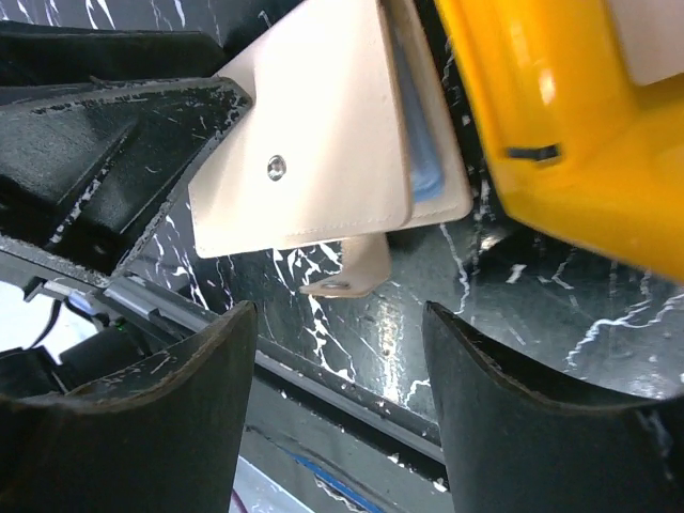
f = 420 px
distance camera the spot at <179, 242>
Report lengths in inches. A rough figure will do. Maybe 11 in.
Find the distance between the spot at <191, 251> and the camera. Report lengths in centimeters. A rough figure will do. Depth: 27 cm.
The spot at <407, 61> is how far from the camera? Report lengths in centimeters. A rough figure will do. Maybe 12 cm.
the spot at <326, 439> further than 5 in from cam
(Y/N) Y.
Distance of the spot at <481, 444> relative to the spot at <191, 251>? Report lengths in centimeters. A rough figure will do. Approximately 23 cm.
